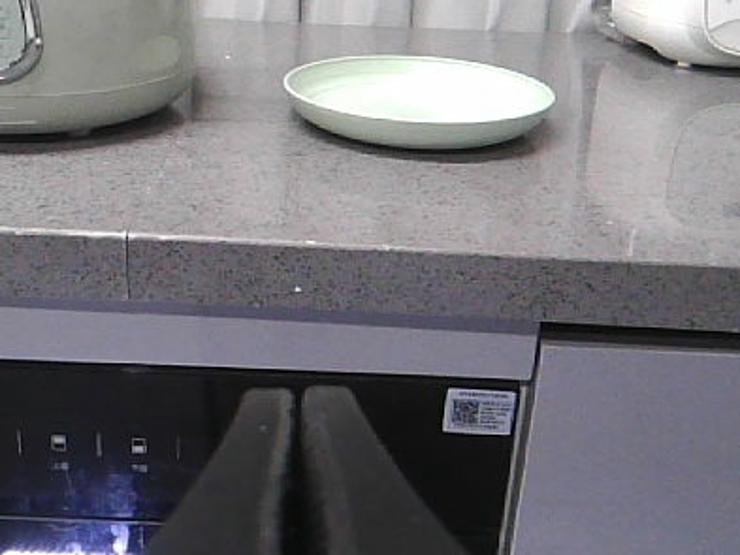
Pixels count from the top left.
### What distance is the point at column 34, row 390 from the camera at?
around 53.7 cm

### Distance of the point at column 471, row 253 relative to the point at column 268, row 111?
around 27.6 cm

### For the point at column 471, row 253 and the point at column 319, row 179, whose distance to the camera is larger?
the point at column 319, row 179

